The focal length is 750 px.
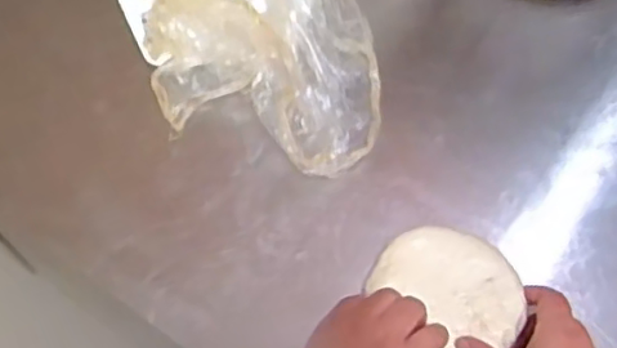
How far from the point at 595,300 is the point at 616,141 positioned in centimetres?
15.4

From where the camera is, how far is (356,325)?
19.97 inches

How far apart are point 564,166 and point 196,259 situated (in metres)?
0.338

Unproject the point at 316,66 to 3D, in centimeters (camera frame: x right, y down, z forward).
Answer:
(0.7, -9.5, 67.7)

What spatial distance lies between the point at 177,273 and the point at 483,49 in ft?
1.228

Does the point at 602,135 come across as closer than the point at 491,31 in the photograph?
Yes

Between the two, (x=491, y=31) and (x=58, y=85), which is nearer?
(x=58, y=85)

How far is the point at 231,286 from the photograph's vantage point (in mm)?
625

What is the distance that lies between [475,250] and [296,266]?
5.87 inches

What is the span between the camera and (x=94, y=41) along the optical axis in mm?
719

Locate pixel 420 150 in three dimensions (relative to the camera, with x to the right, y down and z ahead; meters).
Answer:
(0.099, -0.020, 0.669)

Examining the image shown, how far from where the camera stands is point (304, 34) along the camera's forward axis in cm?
67.8

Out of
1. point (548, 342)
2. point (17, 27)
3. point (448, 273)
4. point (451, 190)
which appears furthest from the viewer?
point (17, 27)

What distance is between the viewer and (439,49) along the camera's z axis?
0.756 metres

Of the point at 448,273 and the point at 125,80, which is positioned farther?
the point at 125,80

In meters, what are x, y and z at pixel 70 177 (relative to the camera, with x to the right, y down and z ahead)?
(-0.202, 0.003, 0.636)

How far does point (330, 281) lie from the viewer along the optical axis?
2.064 ft

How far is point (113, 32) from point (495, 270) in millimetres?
415

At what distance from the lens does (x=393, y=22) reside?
2.526 feet

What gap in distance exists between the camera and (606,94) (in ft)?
2.364

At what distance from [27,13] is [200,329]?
37.1 cm

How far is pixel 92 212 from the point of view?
62.8cm

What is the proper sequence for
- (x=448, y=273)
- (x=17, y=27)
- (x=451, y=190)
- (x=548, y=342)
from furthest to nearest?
1. (x=17, y=27)
2. (x=451, y=190)
3. (x=448, y=273)
4. (x=548, y=342)
